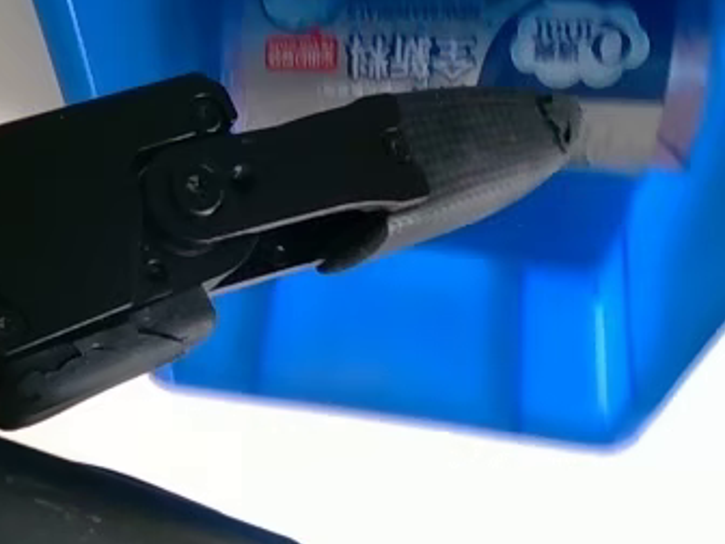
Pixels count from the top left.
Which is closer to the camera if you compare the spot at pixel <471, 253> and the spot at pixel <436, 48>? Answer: spot at pixel <436, 48>
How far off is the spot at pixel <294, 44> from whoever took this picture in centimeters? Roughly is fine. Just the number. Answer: 21
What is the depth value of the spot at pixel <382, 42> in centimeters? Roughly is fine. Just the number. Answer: 21
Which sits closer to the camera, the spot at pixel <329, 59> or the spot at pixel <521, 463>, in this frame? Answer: spot at pixel <329, 59>
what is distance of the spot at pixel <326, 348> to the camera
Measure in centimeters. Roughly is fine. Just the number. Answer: 27
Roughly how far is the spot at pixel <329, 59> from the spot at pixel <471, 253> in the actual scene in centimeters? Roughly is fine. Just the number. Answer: 11
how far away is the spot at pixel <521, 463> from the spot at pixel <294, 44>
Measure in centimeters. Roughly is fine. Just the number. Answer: 26
